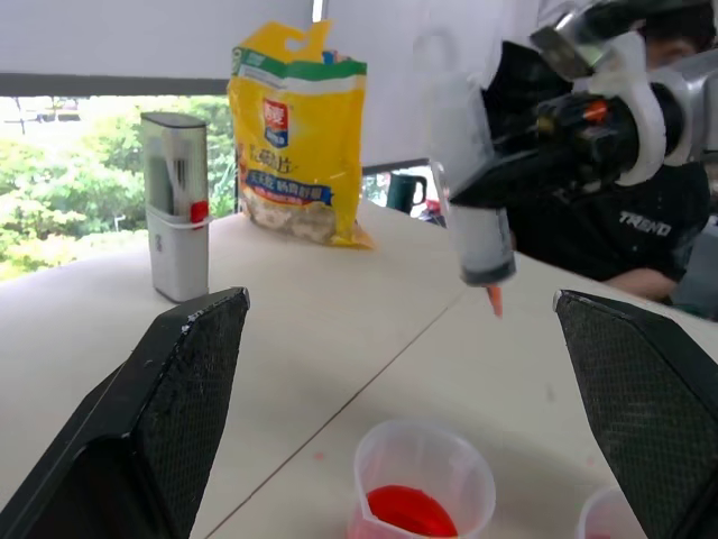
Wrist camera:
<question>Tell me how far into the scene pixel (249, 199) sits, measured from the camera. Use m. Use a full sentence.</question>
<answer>From the viewpoint of this photo, pixel (249, 199) is 0.657m away.</answer>
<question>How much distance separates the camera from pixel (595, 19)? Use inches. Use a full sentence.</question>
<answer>The z-distance from the camera to pixel (595, 19) is 9.2in.</answer>
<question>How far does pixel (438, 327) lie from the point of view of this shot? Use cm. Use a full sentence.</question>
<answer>The distance between the lens and pixel (438, 327) is 51.3cm.</answer>
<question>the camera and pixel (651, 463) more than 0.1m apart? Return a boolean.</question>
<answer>False</answer>
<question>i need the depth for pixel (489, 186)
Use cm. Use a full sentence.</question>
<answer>Seen from the camera, pixel (489, 186) lies at a depth of 24.5cm.</answer>
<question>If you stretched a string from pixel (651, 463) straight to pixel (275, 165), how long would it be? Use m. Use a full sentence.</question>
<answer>As the crow flies, pixel (651, 463) to pixel (275, 165) is 0.577m.</answer>
